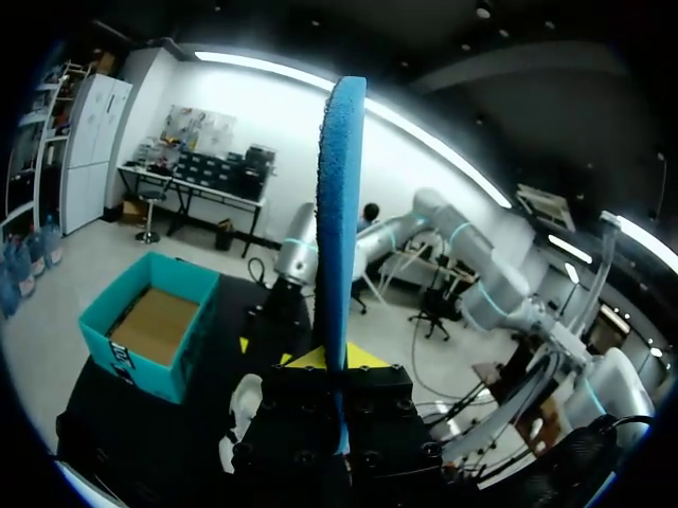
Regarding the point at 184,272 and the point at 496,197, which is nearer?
the point at 184,272

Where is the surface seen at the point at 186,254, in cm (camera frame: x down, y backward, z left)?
(-6.2, -219.6, 179.9)

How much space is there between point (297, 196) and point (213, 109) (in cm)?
186.7

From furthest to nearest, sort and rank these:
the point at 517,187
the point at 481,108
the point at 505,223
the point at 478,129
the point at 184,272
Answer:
1. the point at 505,223
2. the point at 517,187
3. the point at 478,129
4. the point at 481,108
5. the point at 184,272

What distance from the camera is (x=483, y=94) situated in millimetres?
1938

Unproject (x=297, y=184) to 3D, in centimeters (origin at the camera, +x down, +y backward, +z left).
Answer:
(-104.9, -296.3, 59.4)

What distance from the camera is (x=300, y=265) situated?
46.5cm

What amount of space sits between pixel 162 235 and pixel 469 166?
15.124 feet

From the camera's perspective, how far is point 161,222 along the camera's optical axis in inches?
99.13

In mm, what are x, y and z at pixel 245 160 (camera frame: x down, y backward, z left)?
(-1203, -2343, 1141)

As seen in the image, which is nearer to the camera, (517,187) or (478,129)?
(478,129)

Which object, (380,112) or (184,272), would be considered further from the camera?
(380,112)

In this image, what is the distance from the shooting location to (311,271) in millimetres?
482

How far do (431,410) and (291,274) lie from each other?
1.844m

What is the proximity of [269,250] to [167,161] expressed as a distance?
2.132 m

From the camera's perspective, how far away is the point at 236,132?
8.096 feet

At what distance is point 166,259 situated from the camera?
58.3cm

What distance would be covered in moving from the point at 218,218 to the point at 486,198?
4.899 m

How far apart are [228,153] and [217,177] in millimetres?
330

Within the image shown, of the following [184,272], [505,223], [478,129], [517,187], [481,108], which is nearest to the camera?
[184,272]

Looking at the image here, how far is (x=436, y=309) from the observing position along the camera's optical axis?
10.309 ft

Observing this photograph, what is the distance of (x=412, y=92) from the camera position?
2.310m

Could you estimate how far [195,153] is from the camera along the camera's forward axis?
2.123 meters
